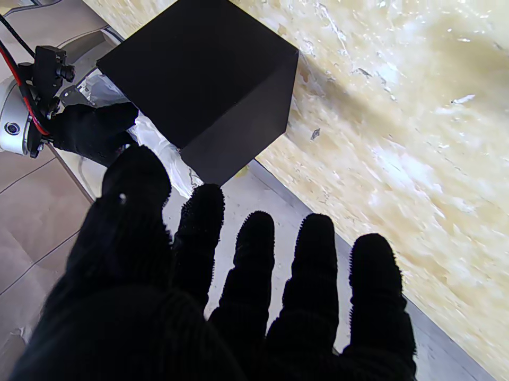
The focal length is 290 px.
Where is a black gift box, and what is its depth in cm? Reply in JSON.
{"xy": [201, 69], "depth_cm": 27.6}
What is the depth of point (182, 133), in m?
0.258
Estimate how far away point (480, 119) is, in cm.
18.0
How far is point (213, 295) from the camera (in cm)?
53.8
